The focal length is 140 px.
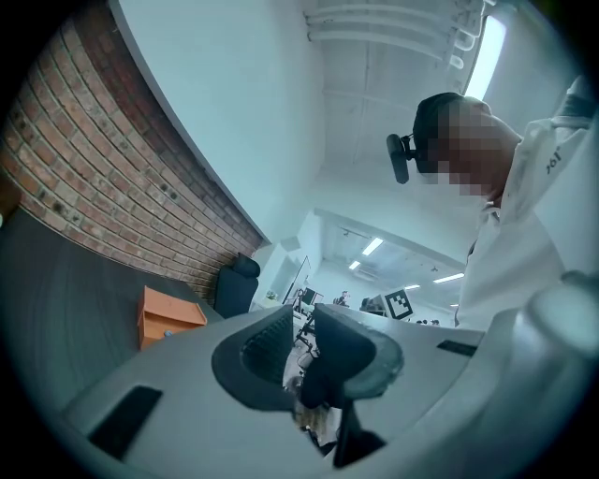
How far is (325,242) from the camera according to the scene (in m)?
5.169

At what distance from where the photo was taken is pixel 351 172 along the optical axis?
201.7 cm

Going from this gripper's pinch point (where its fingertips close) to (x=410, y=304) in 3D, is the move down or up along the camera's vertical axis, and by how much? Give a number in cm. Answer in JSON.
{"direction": "down", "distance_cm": 7.6}

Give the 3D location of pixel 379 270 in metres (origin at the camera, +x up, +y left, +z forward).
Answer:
(-1.437, -3.318, 5.395)

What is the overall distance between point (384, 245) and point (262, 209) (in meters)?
3.841

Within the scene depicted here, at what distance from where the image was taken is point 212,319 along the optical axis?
61.1 centimetres

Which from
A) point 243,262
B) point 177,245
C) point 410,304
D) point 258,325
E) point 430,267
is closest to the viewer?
point 258,325

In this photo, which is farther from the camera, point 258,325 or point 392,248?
point 392,248

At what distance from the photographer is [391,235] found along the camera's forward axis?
159.5cm

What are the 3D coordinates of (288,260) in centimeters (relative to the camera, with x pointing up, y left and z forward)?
(-40.2, 19.2, 234.1)

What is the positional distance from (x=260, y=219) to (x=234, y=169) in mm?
520

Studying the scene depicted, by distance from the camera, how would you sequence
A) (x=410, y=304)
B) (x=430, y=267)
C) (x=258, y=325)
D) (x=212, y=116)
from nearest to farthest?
(x=258, y=325)
(x=410, y=304)
(x=212, y=116)
(x=430, y=267)

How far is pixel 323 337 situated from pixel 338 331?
0.023m

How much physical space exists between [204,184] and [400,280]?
713.1cm

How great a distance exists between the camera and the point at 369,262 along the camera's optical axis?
516.7 cm

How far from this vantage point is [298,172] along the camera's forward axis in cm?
152.0

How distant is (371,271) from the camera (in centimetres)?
563.9

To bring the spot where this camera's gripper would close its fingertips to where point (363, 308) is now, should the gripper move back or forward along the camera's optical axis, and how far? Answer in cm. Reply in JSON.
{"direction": "forward", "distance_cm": 15.2}

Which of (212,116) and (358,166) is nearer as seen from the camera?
(212,116)

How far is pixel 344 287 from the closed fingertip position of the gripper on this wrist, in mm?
6060

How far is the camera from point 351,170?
2034 mm

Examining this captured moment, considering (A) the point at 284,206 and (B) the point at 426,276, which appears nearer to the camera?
(A) the point at 284,206

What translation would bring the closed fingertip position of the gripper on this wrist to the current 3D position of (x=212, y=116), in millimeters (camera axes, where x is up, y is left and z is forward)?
(620, 418, 371)

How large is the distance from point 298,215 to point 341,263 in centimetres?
482.9

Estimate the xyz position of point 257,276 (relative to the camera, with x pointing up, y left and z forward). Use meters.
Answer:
(-0.402, 0.426, 1.364)

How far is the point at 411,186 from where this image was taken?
5.878 ft

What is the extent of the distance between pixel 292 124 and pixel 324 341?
1435 mm
